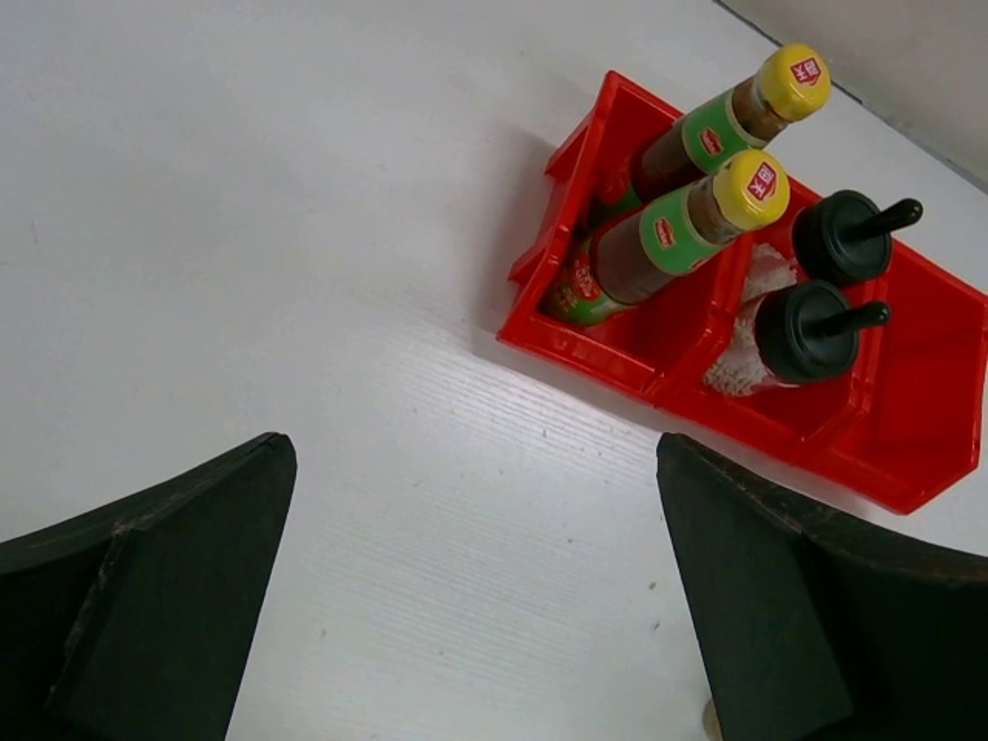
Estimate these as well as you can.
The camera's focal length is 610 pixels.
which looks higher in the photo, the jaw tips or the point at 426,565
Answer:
the jaw tips
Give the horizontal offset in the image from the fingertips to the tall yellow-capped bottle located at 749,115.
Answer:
right: 13.0 centimetres
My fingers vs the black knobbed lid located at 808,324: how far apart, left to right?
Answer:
right: 19.2 centimetres
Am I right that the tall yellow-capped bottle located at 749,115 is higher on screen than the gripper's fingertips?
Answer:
yes
